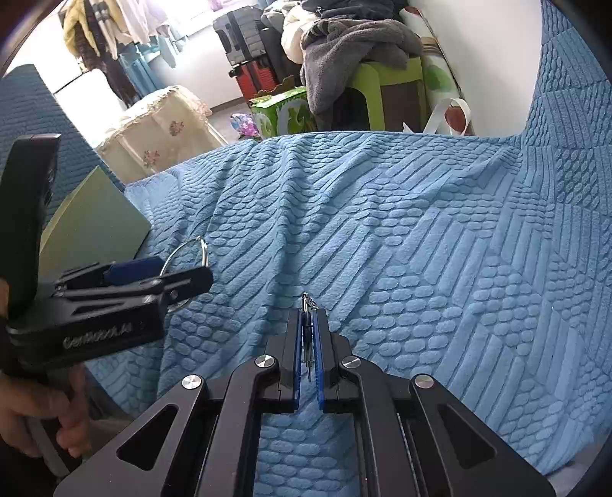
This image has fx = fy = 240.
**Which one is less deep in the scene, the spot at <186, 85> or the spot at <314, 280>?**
The spot at <314, 280>

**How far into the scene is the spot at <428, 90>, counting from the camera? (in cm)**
45.3 cm

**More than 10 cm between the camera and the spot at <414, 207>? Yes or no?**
Yes

